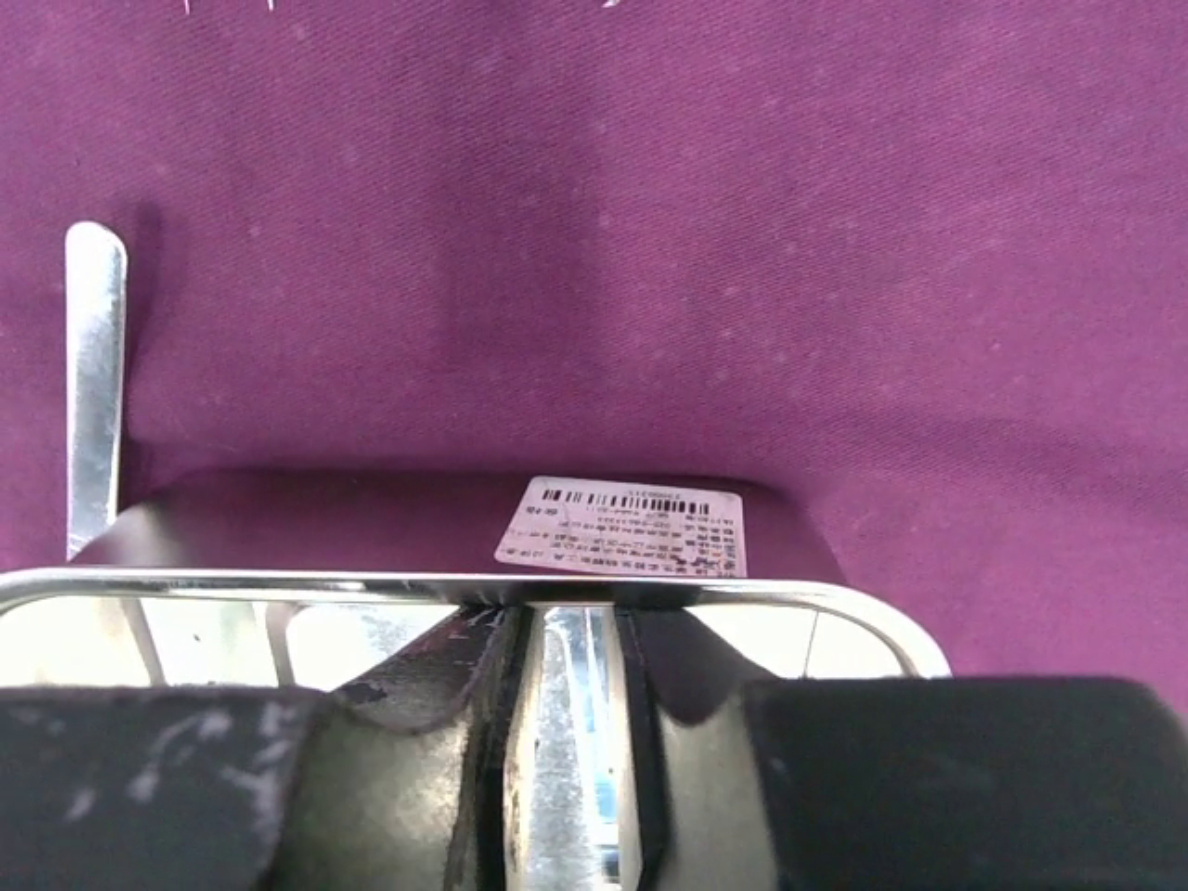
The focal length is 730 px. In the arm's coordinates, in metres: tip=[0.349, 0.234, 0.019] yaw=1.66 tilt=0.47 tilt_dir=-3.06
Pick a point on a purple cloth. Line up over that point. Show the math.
Purple cloth: pixel (839, 255)
Where the gripper would land: (575, 550)
Error right in the image ≈ 0.045 m
Error up in the image ≈ 0.060 m
Image right, in the arm's axes = (cos(yaw), sin(yaw)) = (cos(1.66), sin(1.66)) = (-0.089, 0.996)
Image up, in the arm's axes = (-sin(yaw), cos(yaw)) = (-0.996, -0.089)
Move = error right × image right + error up × image up = 0.045 × (-0.089, 0.996) + 0.060 × (-0.996, -0.089) = (-0.064, 0.039) m
New position = tip + move = (0.349, 0.234) + (-0.064, 0.039) = (0.285, 0.273) m
Length of the move = √((-0.064)² + 0.039²) = 0.075 m
Lined up already (within 0.02 m)? 0.075 ≥ 0.02, so no
